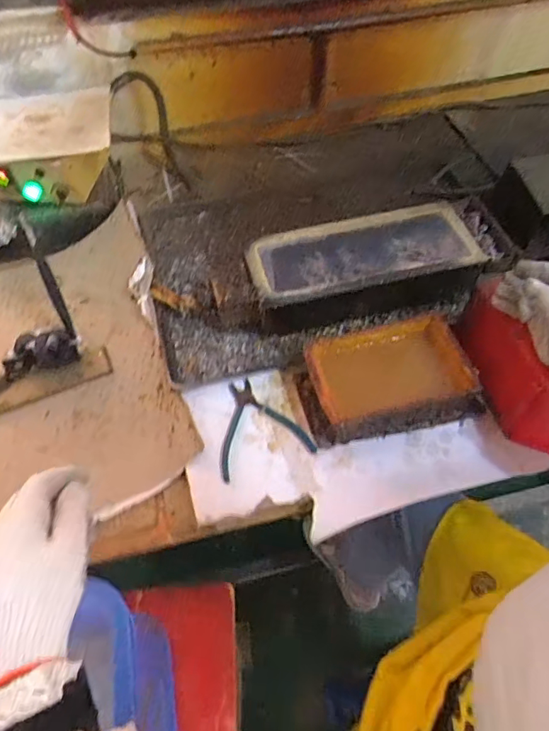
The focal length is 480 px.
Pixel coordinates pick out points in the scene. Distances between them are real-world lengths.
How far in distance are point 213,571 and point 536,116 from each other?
1.320 m

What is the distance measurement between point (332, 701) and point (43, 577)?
912 mm

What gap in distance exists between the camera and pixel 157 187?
1.014 meters

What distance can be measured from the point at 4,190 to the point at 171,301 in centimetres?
40.7

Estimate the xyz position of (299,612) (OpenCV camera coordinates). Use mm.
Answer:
(60, 581, 1124)

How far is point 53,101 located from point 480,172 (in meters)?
0.855

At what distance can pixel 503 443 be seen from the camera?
2.074 ft

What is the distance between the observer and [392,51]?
3.560ft

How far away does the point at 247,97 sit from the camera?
1201mm

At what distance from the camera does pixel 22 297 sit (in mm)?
833

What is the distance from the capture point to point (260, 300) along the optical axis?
68.9 cm

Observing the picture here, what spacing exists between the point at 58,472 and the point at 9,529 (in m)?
0.061

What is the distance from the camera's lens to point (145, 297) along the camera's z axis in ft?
2.492

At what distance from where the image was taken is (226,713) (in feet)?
1.793

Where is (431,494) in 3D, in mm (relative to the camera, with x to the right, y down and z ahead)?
(189, 156, 575)

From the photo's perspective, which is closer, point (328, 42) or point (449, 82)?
point (328, 42)

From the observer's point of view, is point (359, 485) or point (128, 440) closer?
point (359, 485)

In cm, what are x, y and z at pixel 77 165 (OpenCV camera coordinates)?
(-34.6, -35.1, 83.9)

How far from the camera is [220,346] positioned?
0.736 metres

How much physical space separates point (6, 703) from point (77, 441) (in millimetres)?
453

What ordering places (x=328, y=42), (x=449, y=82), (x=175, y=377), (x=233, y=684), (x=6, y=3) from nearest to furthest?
(x=233, y=684) < (x=175, y=377) < (x=6, y=3) < (x=328, y=42) < (x=449, y=82)

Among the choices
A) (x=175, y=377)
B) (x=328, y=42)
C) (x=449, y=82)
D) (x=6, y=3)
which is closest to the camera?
(x=175, y=377)
